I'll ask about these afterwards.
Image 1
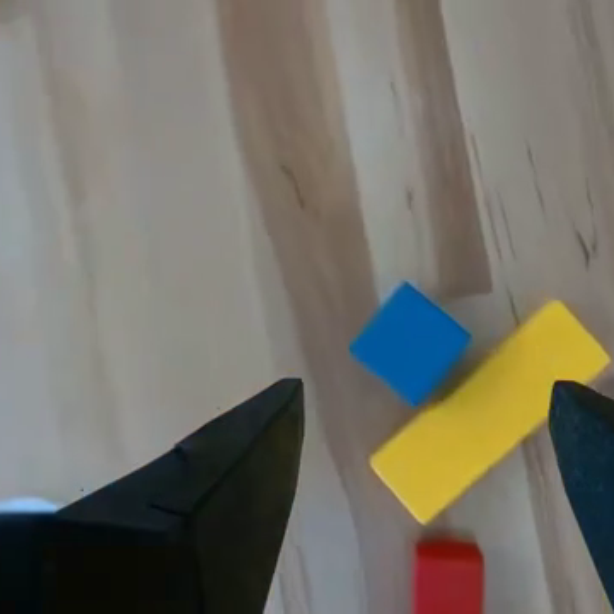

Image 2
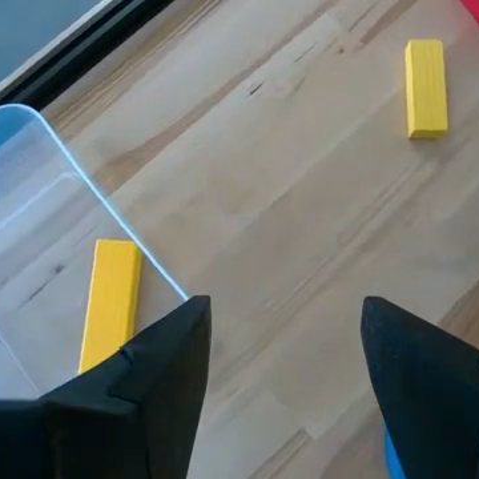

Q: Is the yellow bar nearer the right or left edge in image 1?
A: right
